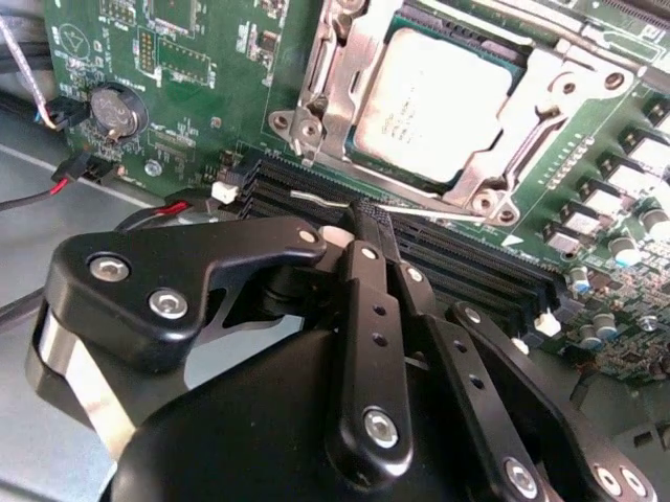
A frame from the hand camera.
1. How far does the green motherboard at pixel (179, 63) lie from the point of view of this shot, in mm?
152 mm
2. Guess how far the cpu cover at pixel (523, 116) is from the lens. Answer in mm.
129 mm
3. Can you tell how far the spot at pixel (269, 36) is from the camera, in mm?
138 mm
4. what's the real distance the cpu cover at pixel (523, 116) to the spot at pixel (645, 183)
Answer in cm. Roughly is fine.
5 cm
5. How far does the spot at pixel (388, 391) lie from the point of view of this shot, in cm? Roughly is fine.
7 cm
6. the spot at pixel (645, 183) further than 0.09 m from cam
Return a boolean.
True
